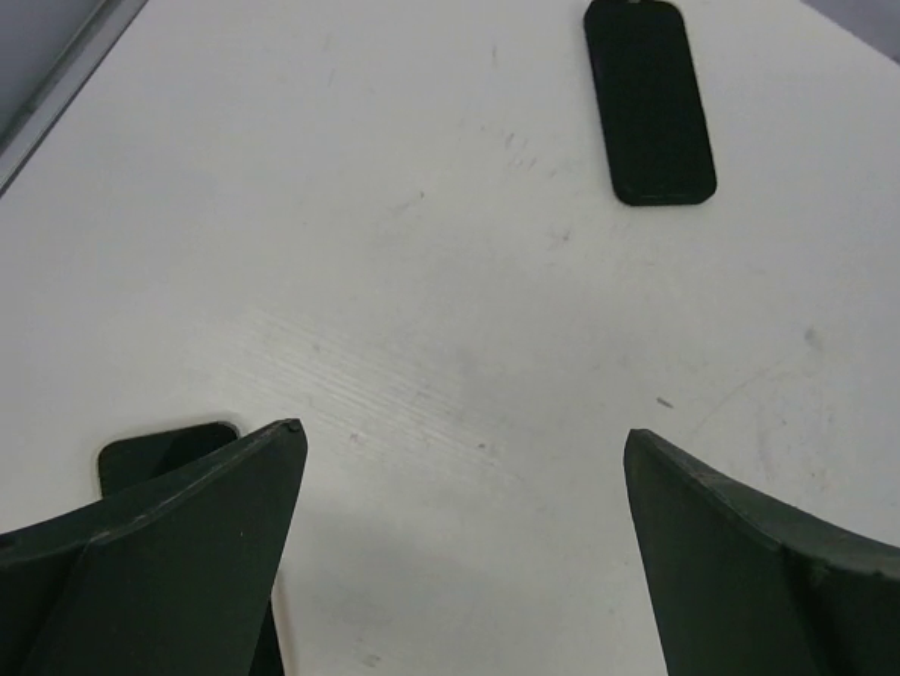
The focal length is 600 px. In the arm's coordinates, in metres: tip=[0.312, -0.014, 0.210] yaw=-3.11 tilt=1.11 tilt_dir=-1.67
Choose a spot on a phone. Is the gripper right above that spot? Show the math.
Phone: at (647, 94)
Where the gripper would land: (388, 468)
Offset right in the image ≈ 0.164 m
Offset up in the image ≈ 0.257 m
Image right, in the arm's axes = (cos(yaw), sin(yaw)) = (cos(-3.11), sin(-3.11)) = (-1.000, -0.032)
Image up, in the arm's axes = (-sin(yaw), cos(yaw)) = (0.032, -1.000)
Move = offset right × image right + offset up × image up = 0.164 × (-1.000, -0.032) + 0.257 × (0.032, -1.000) = (-0.156, -0.262) m
Goal = tip + move = (0.312, -0.014) + (-0.156, -0.262) = (0.156, -0.276) m
Length of the move = √((-0.156)² + (-0.262)²) = 0.305 m
Lined up (within 0.02 m)? 0.305 ≥ 0.02, so no
